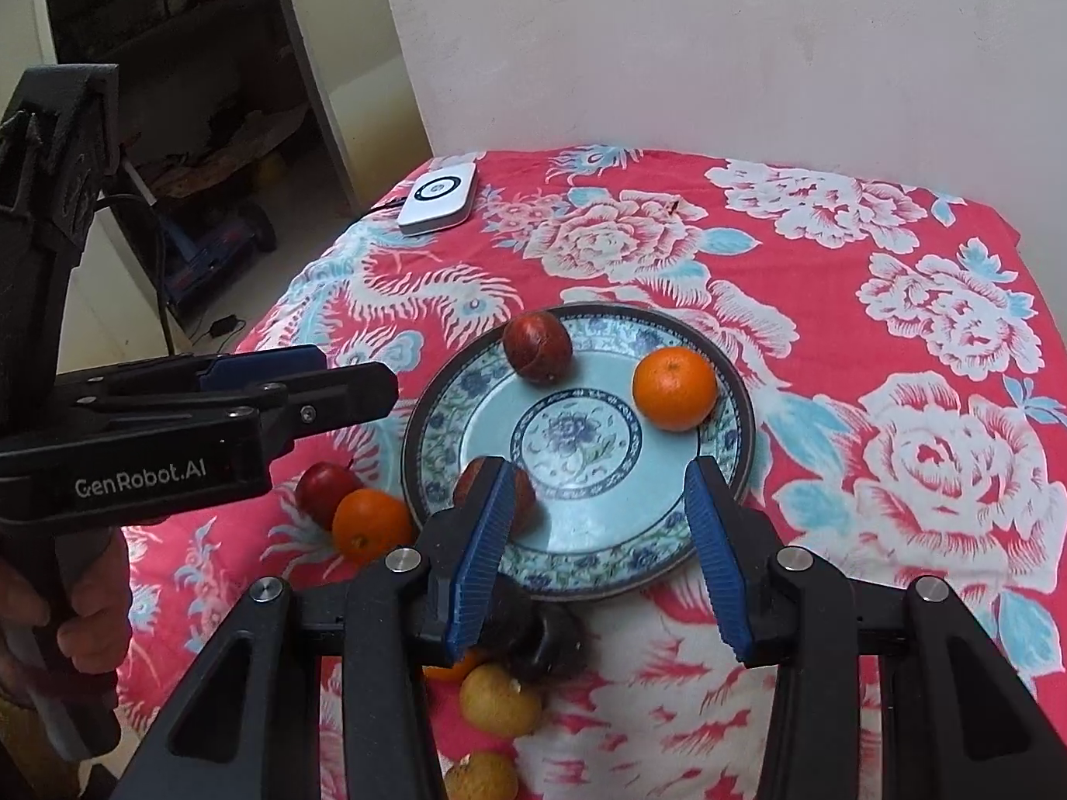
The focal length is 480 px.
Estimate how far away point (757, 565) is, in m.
0.077
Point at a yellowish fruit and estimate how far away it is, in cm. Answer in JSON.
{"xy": [495, 701], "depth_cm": 11.2}
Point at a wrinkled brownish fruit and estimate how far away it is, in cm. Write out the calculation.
Location: (534, 337)
Endpoints: (521, 314), (555, 382)
Size in the image = sqrt((555 - 521)^2 + (382 - 314)^2) = 76 px
Real size: about 3.4 cm
Depth = focal length * real size / size in the image = 480 * 3.4 / 76 = 21.5 cm
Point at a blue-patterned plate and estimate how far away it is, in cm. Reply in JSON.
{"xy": [607, 474], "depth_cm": 18.8}
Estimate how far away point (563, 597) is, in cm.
14.4
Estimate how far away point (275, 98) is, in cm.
216.6
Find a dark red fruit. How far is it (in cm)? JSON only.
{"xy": [323, 484], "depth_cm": 16.9}
